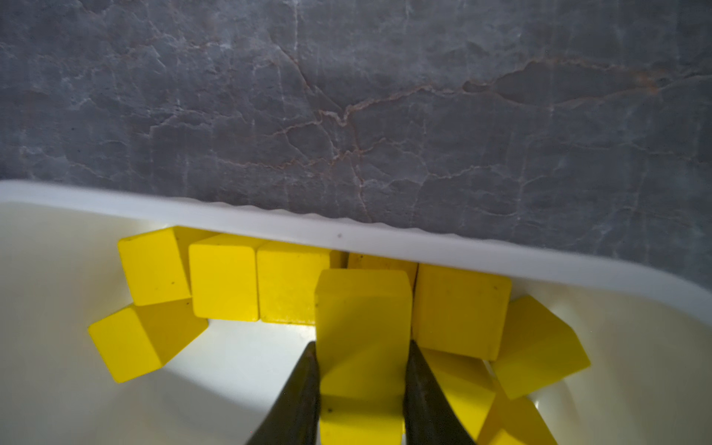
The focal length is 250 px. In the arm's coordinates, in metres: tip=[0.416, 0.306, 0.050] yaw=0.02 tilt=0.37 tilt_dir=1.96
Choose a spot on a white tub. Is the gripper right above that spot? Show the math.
White tub: pixel (347, 230)
Going straight down, the gripper lands at: (359, 359)
Offset right in the picture ≈ 0.002 m
Offset up in the picture ≈ 0.051 m
Picture right, in the arm's axes = (cos(yaw), sin(yaw)) = (cos(0.02), sin(0.02)) = (1.000, 0.020)
Picture up, in the arm's axes = (-sin(yaw), cos(yaw)) = (-0.020, 1.000)
Move = offset right * picture right + offset up * picture up = 0.002 * (1.000, 0.020) + 0.051 * (-0.020, 1.000) = (0.001, 0.051) m
New position = tip + move = (0.416, 0.306) + (0.001, 0.051) = (0.417, 0.357) m
Length of the move = sqrt(0.001^2 + 0.051^2) = 0.051 m
Lined up (within 0.02 m)? 0.051 >= 0.02, so no
